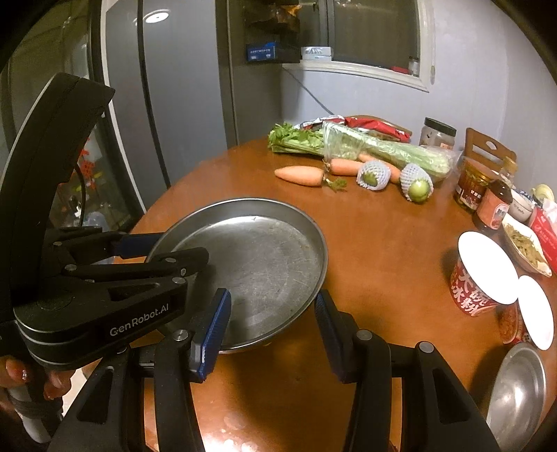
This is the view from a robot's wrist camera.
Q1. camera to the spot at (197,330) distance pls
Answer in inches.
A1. 3.0 in

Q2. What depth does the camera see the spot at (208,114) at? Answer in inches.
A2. 29.7 in

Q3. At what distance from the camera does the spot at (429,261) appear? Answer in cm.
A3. 22.5 cm

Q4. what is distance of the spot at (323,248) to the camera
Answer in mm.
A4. 140 mm

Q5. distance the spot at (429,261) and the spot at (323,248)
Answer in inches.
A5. 7.5 in

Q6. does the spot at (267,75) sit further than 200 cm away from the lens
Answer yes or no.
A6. no

